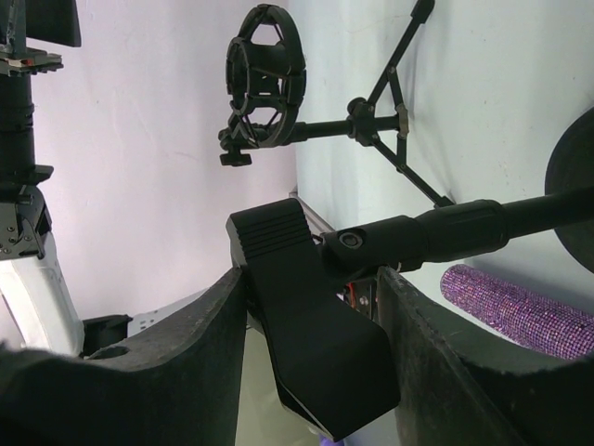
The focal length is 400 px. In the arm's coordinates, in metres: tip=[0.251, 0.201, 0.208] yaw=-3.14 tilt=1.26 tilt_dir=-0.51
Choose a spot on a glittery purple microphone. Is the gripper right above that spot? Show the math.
Glittery purple microphone: at (543, 324)
Where the gripper would land: (430, 249)
Offset right in the picture ≈ -0.026 m (as if seen from straight overhead; perspective puts the point's pixel right of the landing spot)
Offset up in the picture ≈ -0.087 m
Picture right, in the arm's axes = (cos(yaw), sin(yaw)) = (cos(-3.14), sin(-3.14)) = (-1.000, -0.002)
Picture up, in the arm's axes = (-sin(yaw), cos(yaw)) = (0.002, -1.000)
Move = offset right · picture right + offset up · picture up = -0.026 · (-1.000, -0.002) + (-0.087) · (0.002, -1.000) = (0.026, 0.087) m
New position = tip + move = (0.251, 0.201) + (0.026, 0.087) = (0.277, 0.288) m
Distance to move = √(0.026² + 0.087²) = 0.091 m
Lined up (within 0.02 m)? 0.091 ≥ 0.02, so no
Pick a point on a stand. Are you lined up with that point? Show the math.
Stand: at (264, 67)
Where the gripper would land: (430, 249)
Offset right in the picture ≈ -0.147 m
Offset up in the picture ≈ 0.067 m
Picture right, in the arm's axes = (cos(yaw), sin(yaw)) = (cos(-3.14), sin(-3.14)) = (-1.000, -0.002)
Picture up, in the arm's axes = (-sin(yaw), cos(yaw)) = (0.002, -1.000)
Move = offset right · picture right + offset up · picture up = -0.147 · (-1.000, -0.002) + 0.067 · (0.002, -1.000) = (0.147, -0.067) m
New position = tip + move = (0.251, 0.201) + (0.147, -0.067) = (0.398, 0.134) m
Distance to move = √(0.147² + (-0.067)²) = 0.162 m
Lined up (within 0.02 m)? 0.162 ≥ 0.02, so no
